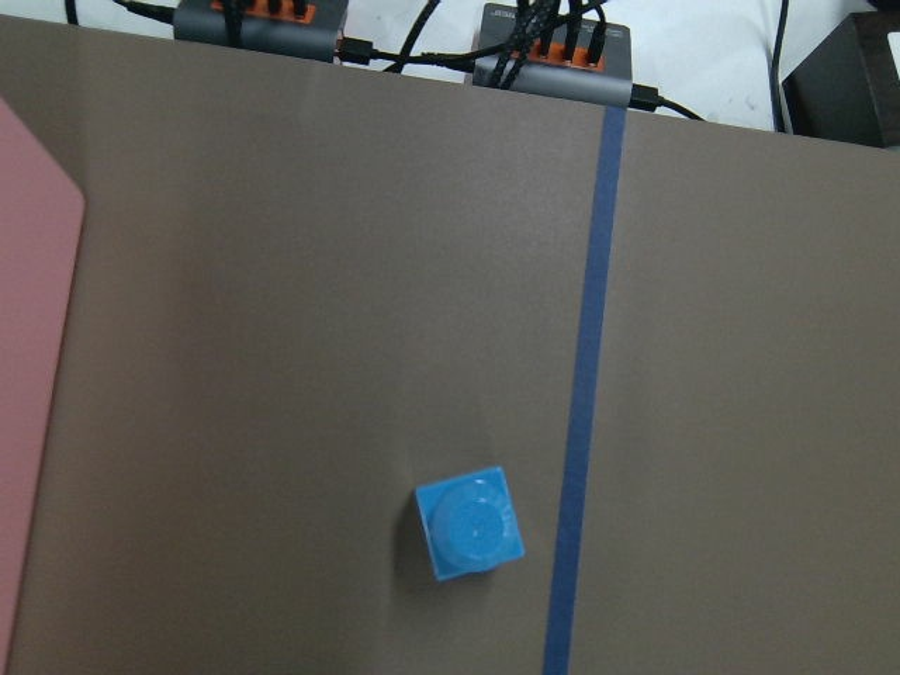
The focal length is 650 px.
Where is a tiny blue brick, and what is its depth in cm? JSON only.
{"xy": [467, 512], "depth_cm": 21.4}
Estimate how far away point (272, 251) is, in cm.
27.4
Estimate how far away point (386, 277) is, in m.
0.275
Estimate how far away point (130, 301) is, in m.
0.264
